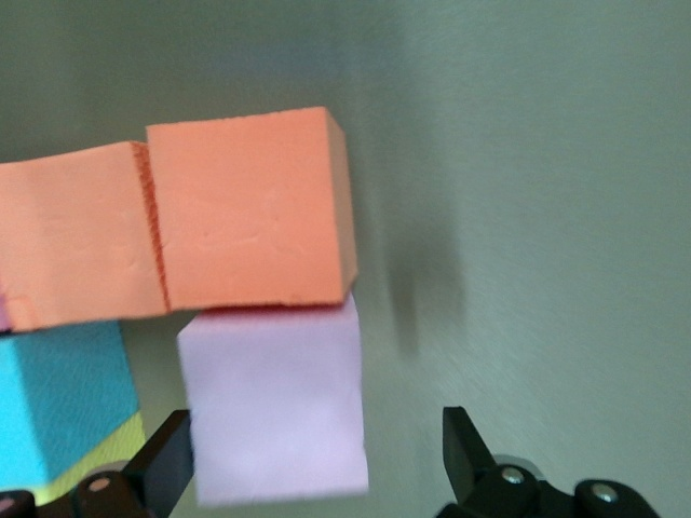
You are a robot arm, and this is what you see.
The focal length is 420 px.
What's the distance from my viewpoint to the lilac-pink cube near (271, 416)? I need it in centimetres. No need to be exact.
14 centimetres

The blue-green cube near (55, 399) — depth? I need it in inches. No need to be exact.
7 inches

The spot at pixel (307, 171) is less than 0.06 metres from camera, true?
no

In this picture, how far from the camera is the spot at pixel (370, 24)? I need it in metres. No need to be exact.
0.17 metres

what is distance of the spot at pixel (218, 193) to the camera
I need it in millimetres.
131 millimetres

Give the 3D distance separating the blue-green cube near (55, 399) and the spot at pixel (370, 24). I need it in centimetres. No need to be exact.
20 centimetres

